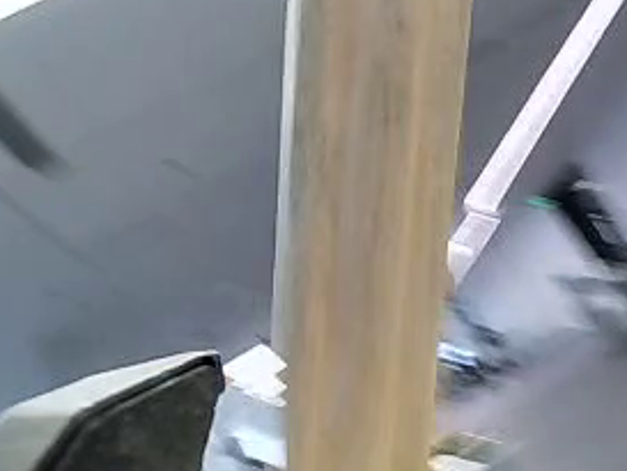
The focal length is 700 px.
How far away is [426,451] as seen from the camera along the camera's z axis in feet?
0.33

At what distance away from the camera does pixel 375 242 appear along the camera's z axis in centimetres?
10.4

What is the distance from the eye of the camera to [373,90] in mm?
107

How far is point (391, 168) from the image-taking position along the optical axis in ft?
0.35

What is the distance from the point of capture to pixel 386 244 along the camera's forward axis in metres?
0.10

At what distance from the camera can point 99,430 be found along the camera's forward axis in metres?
0.07

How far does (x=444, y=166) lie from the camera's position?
0.11 m

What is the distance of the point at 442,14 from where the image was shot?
11.0 cm

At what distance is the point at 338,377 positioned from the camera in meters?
0.10
